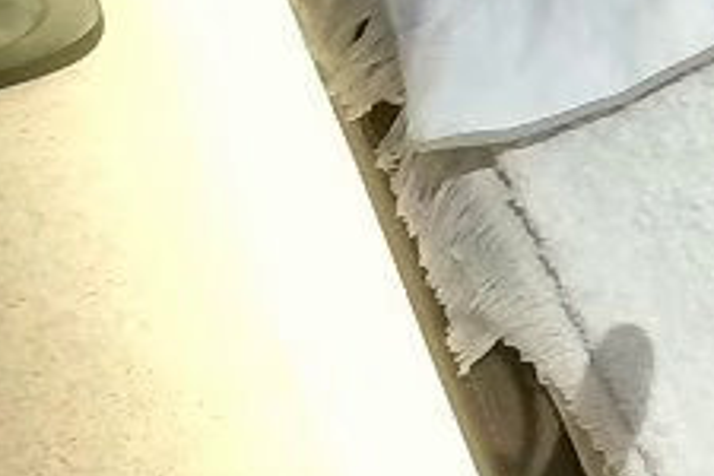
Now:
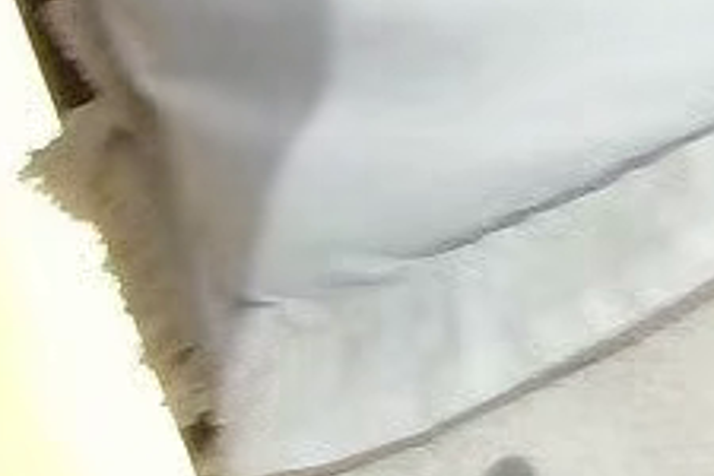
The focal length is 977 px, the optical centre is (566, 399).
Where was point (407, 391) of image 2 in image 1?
[606, 46]
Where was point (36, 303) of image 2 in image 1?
[204, 35]
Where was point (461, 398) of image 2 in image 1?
[663, 52]
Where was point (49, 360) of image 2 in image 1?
[218, 94]
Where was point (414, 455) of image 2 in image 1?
[610, 123]
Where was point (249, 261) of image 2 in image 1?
out of view
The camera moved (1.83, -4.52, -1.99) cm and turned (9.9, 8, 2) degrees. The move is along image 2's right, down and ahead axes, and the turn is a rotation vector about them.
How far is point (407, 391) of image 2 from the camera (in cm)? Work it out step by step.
Same point in image 1: (606, 46)
Lens distortion: small
Without the rotation = (606, 46) rotated by (-9.9, -8, -2) degrees = (461, 228)
Shift in y = 228 - 391 = -163 px
Pixels from centre = 228 - 399 = -171 px
Depth = (focal length * move down - pixels from centre * move ahead) / shift = (977 * (-4.52) - (-171) * (-1.99)) / (-163) = (-4416.04 - 340.29) / (-163) = -4756.33 / (-163) = 29.2 cm
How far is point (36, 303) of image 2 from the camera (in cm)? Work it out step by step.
Same point in image 1: (204, 35)
Lens distortion: small
Without the rotation = (204, 35) rotated by (-9.9, -8, -2) degrees = (51, 216)
Shift in y = 216 - 303 = -87 px
Pixels from centre = 216 - 399 = -183 px
Depth = (focal length * move down - pixels from centre * move ahead) / shift = (977 * (-4.52) - (-183) * (-1.99)) / (-87) = (-4416.04 - 364.17) / (-87) = -4780.21 / (-87) = 54.9 cm
